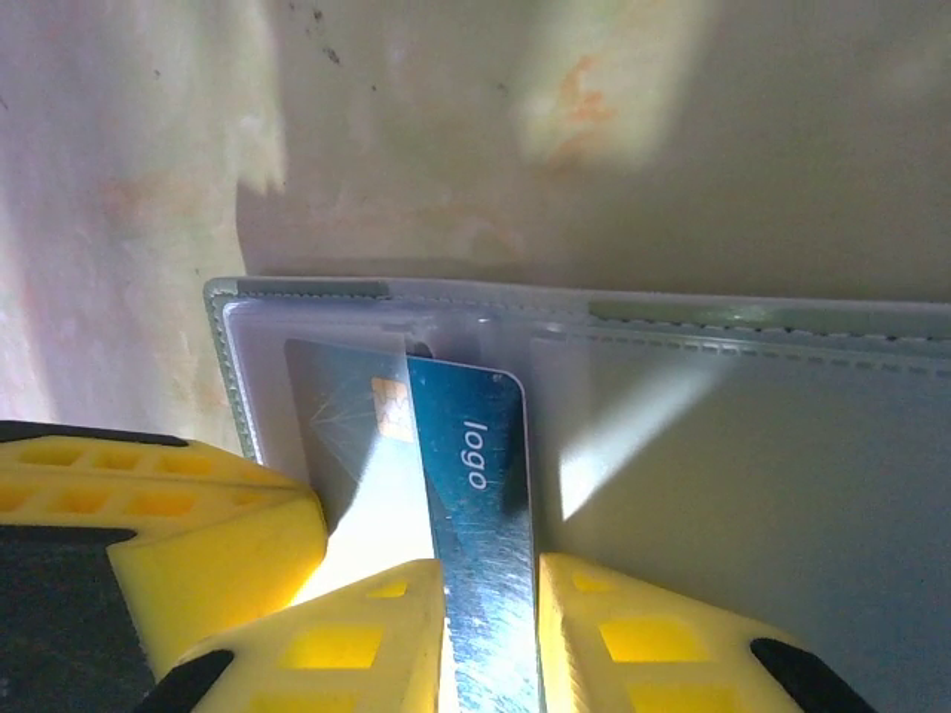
- how far left right up down to get on the blue credit card @ x=473, y=492
- Left by 0.003 m / up by 0.012 m
- Given the gripper's current pointing direction, how far ahead of the fingertips is the blue credit card @ x=473, y=492?
- About 0.008 m
